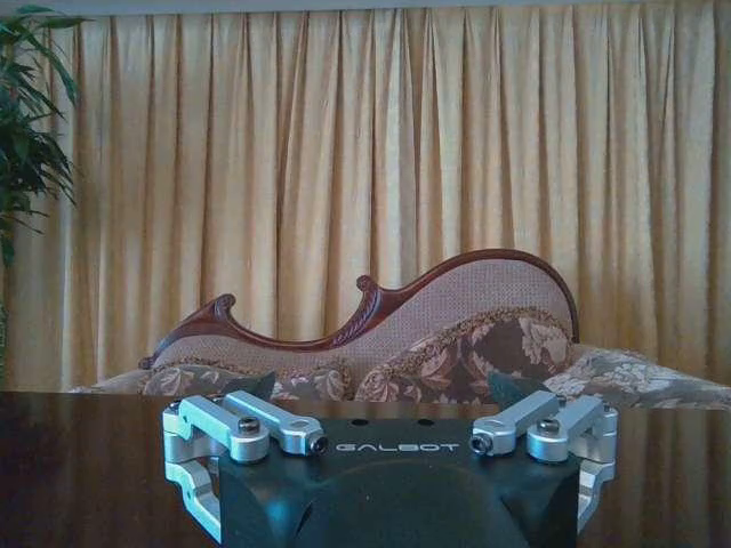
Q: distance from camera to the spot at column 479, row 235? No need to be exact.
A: approx. 2.3 m
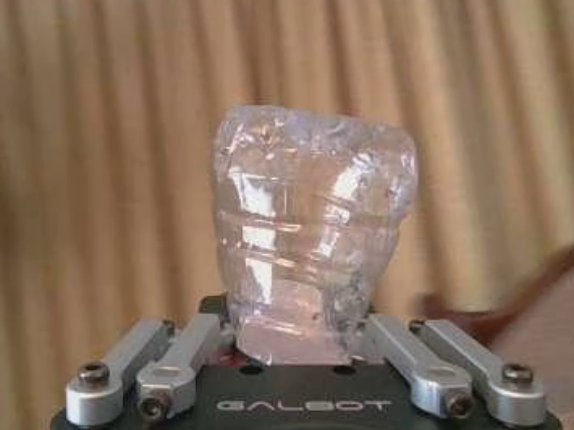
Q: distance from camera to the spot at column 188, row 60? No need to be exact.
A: approx. 2.2 m
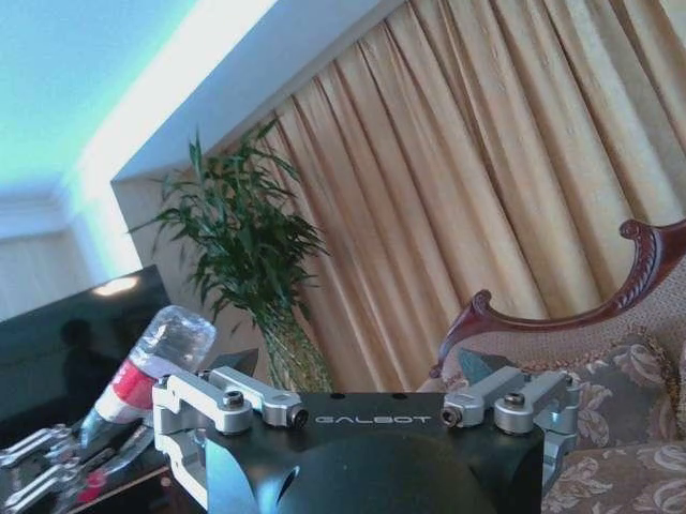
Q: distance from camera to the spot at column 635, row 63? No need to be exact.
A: approx. 1.7 m
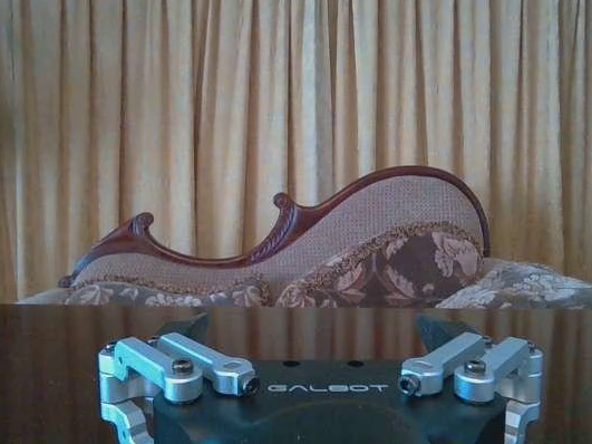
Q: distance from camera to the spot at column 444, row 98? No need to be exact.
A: approx. 2.3 m
